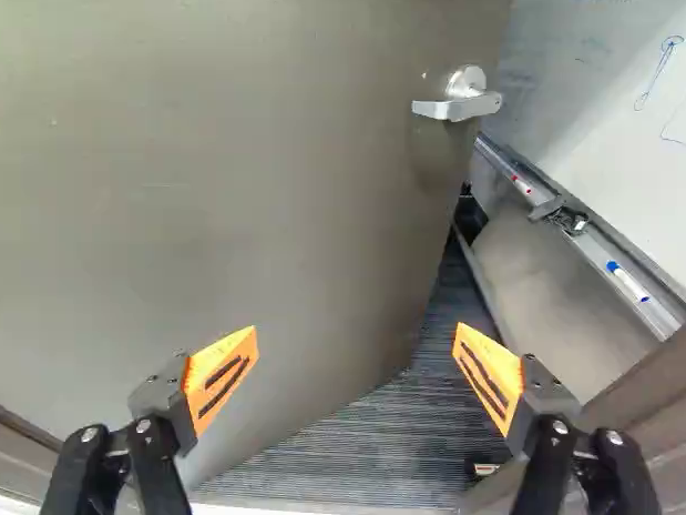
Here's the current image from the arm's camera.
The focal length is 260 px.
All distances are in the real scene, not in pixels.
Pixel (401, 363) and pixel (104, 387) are 89.7 centimeters apart.
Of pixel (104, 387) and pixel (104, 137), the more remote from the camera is pixel (104, 387).
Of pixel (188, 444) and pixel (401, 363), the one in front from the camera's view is pixel (188, 444).
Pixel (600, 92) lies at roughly 70.0 centimeters from the camera.
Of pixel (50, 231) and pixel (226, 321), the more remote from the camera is pixel (226, 321).
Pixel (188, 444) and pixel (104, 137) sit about 34.4 centimeters from each other.
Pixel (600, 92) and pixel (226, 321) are 110.8 centimeters apart.
